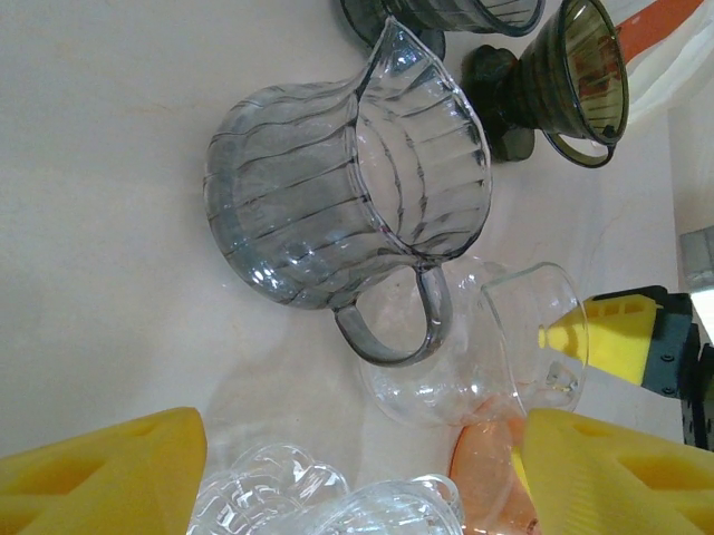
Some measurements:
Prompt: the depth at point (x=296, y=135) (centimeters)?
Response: 16.1

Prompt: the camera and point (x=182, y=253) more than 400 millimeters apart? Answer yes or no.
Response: no

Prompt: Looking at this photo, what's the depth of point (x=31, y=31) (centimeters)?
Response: 16.4

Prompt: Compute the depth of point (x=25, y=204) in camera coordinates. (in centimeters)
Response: 15.9

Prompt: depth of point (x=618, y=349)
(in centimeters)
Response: 25.8

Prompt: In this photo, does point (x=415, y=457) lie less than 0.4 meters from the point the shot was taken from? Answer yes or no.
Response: yes

